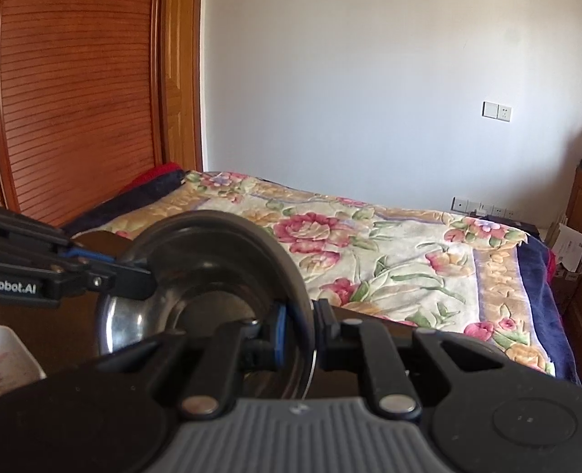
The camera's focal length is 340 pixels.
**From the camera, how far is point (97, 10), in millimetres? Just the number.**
824

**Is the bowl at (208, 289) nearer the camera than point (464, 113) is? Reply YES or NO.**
YES

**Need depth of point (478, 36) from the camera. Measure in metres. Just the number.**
1.419

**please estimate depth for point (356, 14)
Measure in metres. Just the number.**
1.648

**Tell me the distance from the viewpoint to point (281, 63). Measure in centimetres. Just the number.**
196.5

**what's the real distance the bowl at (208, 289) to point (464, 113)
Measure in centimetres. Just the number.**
193.9

